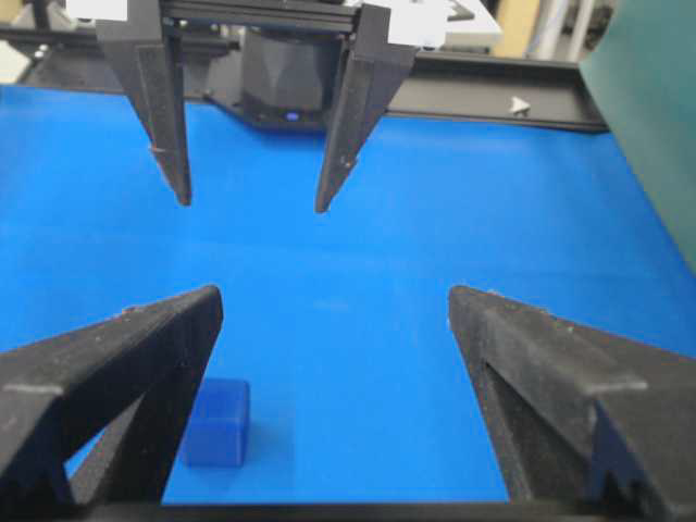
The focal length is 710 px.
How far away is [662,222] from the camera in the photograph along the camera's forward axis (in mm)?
680

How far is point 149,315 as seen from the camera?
0.412 feet

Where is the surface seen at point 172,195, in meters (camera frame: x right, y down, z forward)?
(-0.155, -0.067, 0.640)

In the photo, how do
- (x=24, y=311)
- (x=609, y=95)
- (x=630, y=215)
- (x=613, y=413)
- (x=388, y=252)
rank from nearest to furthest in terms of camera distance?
(x=613, y=413) < (x=24, y=311) < (x=388, y=252) < (x=630, y=215) < (x=609, y=95)

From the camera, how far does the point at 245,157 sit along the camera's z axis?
69.9cm

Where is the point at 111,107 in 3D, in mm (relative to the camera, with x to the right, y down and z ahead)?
(-245, -171, 744)

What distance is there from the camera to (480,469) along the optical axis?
1.491 ft

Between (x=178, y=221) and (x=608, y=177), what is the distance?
438mm

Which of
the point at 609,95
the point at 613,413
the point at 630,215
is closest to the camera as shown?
the point at 613,413

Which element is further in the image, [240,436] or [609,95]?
[609,95]

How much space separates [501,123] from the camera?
79.1 centimetres

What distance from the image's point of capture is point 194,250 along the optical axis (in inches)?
23.06

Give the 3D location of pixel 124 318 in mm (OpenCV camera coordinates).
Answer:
(-38, 9, 124)

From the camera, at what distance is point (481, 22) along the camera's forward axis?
1.13m

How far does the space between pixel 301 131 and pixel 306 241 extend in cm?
16.7

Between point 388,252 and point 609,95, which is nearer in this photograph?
point 388,252

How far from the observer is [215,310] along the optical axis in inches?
6.03

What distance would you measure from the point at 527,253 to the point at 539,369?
0.54 metres

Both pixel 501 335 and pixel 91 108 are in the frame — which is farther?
pixel 91 108

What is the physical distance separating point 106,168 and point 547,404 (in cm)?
62.4

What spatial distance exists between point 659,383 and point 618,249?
597mm

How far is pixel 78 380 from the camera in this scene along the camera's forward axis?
93 millimetres

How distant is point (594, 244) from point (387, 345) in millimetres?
244
